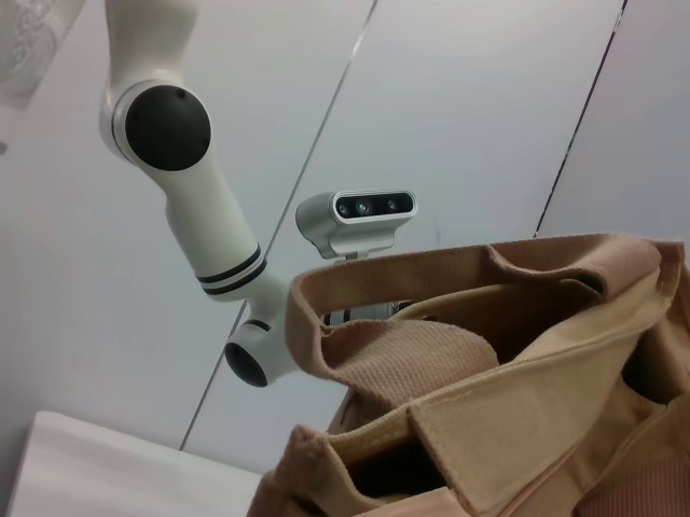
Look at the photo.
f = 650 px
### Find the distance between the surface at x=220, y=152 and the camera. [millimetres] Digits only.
874

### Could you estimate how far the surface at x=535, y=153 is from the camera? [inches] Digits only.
42.0

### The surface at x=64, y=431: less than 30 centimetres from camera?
no

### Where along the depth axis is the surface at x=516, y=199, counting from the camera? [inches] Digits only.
41.8

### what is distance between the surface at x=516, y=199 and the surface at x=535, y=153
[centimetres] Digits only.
8.2

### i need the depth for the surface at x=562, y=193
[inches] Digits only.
42.1

